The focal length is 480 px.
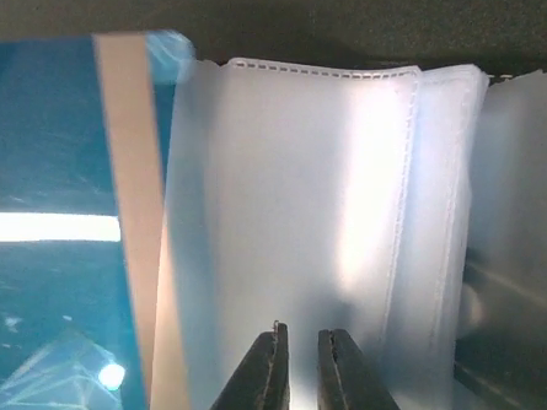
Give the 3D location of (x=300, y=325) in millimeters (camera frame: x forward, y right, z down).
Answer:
(96, 5, 24)

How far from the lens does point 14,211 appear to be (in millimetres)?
95

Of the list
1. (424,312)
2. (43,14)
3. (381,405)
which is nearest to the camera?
(381,405)

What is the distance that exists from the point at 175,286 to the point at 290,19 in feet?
0.23

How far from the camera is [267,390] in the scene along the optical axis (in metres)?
0.07

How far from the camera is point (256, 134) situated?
0.341ft

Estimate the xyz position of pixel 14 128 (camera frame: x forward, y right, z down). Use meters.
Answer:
(0.092, -0.049, -0.015)

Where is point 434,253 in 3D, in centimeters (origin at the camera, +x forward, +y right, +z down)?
(8.4, 2.8, 0.9)

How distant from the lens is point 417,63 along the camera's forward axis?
0.10m

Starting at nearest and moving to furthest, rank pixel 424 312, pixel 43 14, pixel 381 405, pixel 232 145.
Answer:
pixel 381 405, pixel 424 312, pixel 232 145, pixel 43 14

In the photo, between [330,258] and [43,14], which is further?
[43,14]

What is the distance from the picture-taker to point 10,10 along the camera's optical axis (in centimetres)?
18.7

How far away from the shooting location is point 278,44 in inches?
4.62

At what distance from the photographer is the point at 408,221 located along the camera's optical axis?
0.289ft

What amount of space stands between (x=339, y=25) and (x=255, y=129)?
0.104 feet

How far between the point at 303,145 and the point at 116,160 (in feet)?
0.12

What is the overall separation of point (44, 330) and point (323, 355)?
0.197 feet

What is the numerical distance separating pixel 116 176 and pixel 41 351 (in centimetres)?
4.1

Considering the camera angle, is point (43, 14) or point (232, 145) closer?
point (232, 145)

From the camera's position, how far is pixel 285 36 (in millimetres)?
116

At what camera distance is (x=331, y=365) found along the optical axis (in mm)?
79

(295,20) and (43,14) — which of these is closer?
(295,20)
